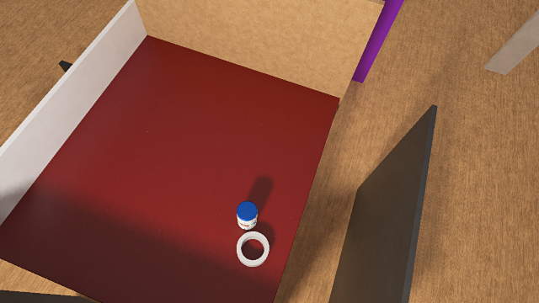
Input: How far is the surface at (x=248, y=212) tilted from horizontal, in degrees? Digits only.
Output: 0
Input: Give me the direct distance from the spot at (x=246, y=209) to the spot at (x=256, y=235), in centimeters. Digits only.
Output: 10.4
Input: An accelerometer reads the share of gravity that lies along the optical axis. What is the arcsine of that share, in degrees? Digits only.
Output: 63
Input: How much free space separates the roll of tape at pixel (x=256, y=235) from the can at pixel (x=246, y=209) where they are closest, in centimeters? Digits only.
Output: 1.8
